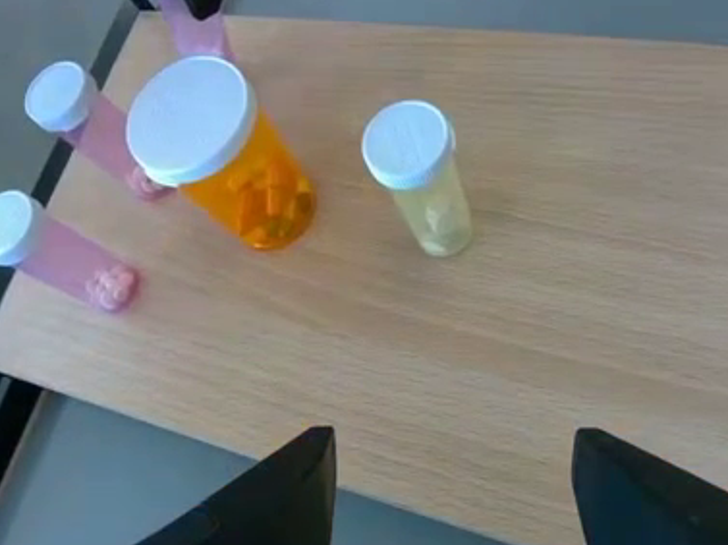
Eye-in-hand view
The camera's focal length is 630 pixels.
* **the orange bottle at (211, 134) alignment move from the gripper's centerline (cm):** left: 7 and up: 5
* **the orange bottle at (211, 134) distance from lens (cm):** 20
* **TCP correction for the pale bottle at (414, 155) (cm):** left: 1 and up: 4
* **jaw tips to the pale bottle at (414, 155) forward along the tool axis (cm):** 9
